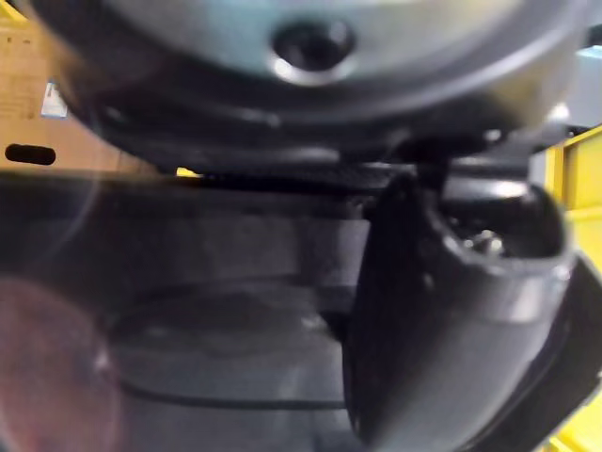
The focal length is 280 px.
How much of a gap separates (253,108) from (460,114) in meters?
0.03

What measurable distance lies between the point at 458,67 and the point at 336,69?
18 millimetres

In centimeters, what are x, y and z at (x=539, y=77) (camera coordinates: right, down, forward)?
(5.3, -3.8, 6.5)

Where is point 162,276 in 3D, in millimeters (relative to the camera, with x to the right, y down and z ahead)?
(-41, 10, 76)

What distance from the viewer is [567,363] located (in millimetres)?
90

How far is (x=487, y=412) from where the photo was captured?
55mm

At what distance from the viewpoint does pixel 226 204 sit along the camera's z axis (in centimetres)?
7.3

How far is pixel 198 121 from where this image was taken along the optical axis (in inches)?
1.85

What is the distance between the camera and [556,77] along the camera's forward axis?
0.07 m

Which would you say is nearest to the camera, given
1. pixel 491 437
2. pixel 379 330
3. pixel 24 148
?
pixel 379 330

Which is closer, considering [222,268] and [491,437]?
[222,268]

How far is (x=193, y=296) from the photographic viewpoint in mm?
79

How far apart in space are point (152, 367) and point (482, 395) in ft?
0.28

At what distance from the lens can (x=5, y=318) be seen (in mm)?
75

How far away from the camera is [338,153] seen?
0.166ft

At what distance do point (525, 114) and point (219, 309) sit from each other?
0.09 m

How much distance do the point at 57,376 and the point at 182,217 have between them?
63mm

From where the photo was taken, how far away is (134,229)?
73mm

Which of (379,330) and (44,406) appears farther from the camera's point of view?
(44,406)

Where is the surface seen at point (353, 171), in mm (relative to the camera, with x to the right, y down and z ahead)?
(9, -16, 63)

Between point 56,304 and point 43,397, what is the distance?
34 millimetres

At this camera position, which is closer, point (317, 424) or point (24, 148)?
point (317, 424)

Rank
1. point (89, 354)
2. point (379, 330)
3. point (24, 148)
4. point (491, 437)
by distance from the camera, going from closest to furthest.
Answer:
point (379, 330)
point (89, 354)
point (491, 437)
point (24, 148)
